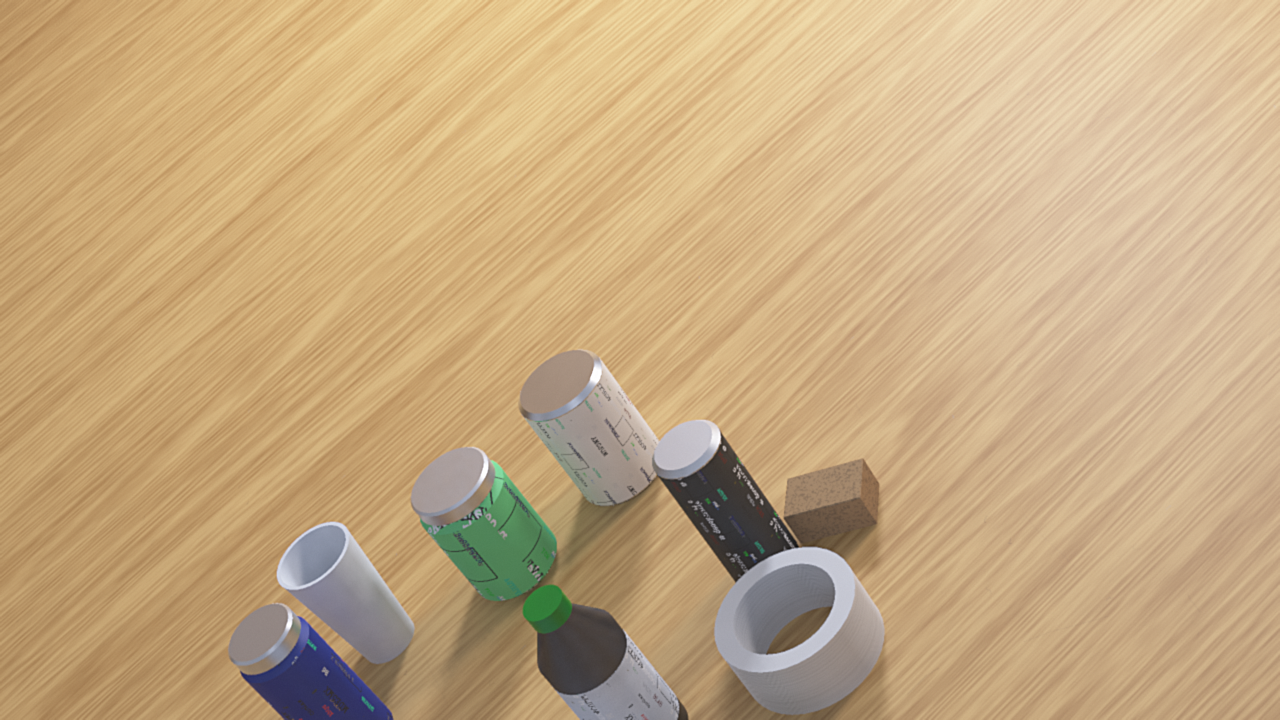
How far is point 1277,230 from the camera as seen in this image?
1.469m

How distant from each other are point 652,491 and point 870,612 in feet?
0.940

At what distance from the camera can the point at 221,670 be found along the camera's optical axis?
1724 mm

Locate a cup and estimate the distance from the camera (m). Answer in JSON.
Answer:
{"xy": [345, 592], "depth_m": 1.569}

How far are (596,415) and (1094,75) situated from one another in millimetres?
516

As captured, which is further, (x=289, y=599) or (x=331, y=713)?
(x=289, y=599)

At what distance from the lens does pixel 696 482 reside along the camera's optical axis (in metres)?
1.396

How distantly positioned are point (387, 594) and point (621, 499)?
19.7cm

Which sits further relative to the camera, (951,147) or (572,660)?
(951,147)

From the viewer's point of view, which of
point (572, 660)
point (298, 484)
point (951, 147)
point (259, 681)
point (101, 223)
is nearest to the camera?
point (572, 660)

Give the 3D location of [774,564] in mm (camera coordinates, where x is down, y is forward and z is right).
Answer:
(140, 1411, 92)

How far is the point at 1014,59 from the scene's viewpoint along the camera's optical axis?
1780mm

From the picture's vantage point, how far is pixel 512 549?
1.569m

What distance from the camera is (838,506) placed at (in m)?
1.452

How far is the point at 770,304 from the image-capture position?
170.5cm

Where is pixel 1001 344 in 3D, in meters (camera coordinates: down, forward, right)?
(-0.012, 1.529, 0.269)

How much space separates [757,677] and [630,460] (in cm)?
28.7

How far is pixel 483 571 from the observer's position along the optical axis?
1.575 metres
